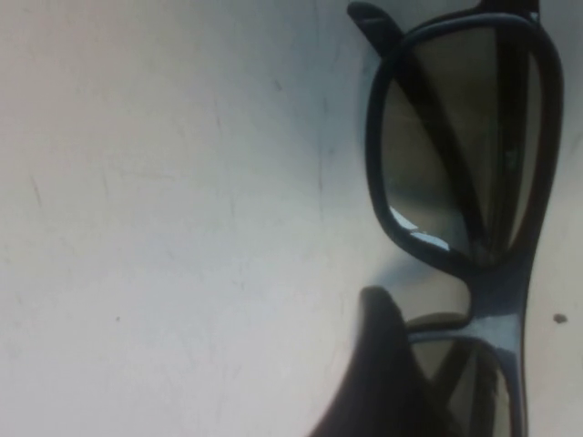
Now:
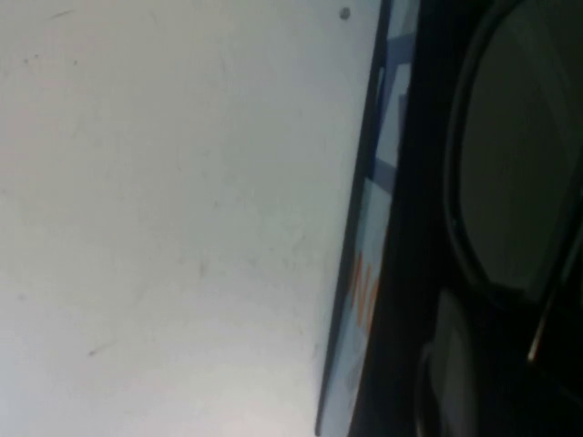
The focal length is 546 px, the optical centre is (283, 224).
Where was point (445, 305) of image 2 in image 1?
on the gripper
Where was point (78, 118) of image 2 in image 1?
out of view
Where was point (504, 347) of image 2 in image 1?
on the gripper
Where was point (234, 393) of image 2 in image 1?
out of view
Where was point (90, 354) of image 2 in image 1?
out of view
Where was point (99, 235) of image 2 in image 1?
out of view
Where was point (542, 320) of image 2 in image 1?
on the gripper
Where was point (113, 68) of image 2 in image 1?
out of view
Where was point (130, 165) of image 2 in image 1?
out of view
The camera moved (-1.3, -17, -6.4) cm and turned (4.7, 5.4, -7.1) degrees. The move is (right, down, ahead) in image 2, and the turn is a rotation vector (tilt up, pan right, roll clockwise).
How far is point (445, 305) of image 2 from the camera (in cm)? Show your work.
Match in image 1: it moves with the camera, so can't triangulate
Estimated depth ≈ 11.1 cm
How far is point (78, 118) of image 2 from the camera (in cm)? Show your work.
Match in image 1: out of view, so can't triangulate
Estimated depth ≈ 16.4 cm
